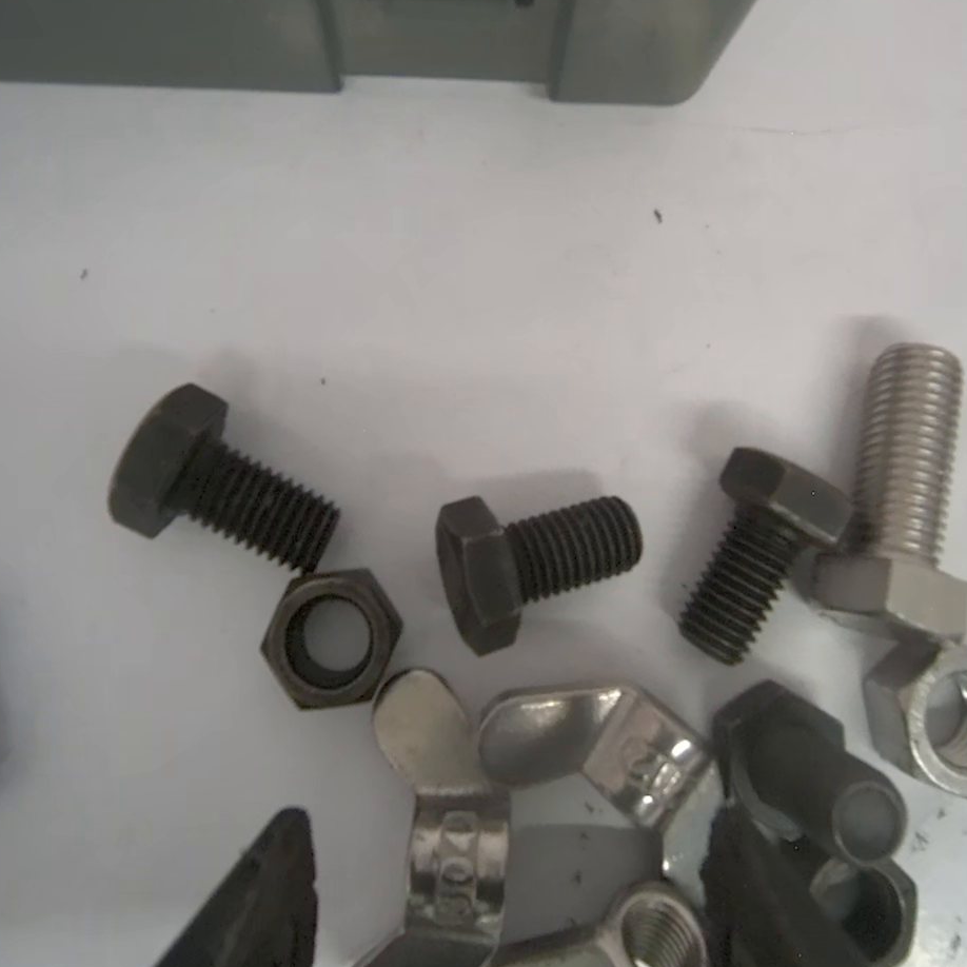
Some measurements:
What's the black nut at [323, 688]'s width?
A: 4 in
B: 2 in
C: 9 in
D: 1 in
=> D
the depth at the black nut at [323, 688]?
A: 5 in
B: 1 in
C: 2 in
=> A
